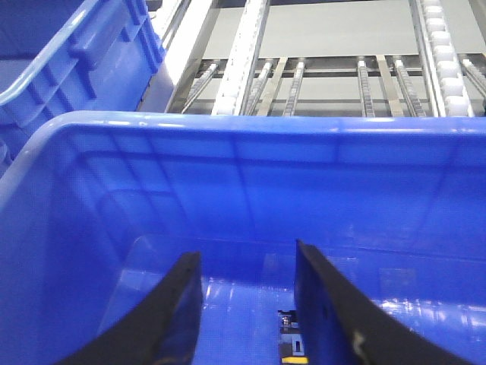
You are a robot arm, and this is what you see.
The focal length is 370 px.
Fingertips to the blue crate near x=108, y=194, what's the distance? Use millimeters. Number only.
239

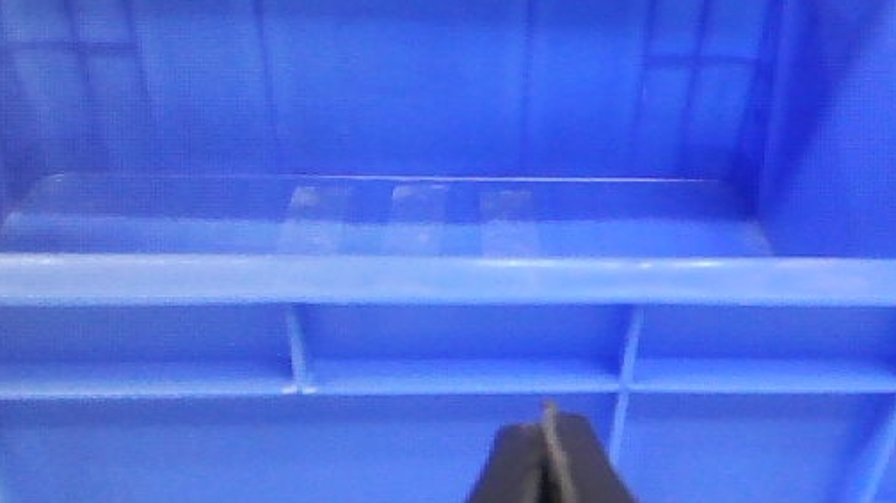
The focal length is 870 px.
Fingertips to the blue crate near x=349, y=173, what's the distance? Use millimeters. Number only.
389

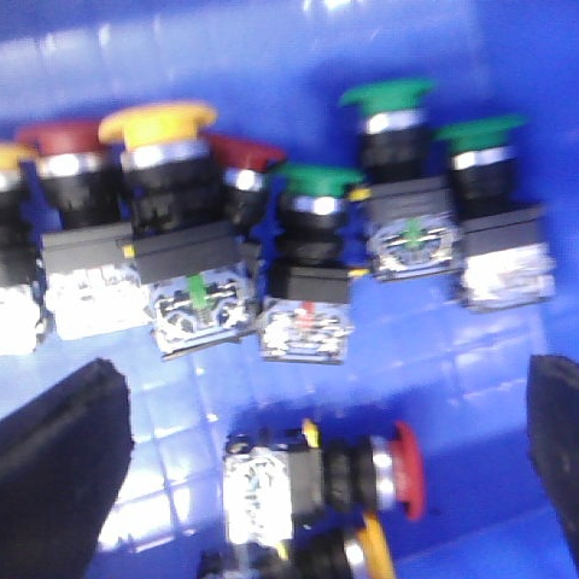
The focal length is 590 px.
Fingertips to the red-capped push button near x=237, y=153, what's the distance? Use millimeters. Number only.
128

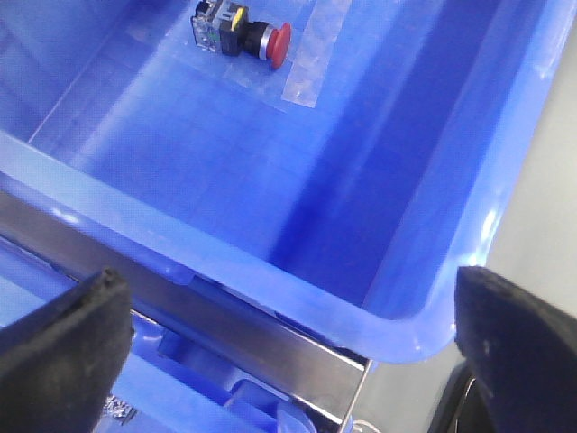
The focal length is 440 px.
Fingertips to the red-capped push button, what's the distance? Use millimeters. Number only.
308

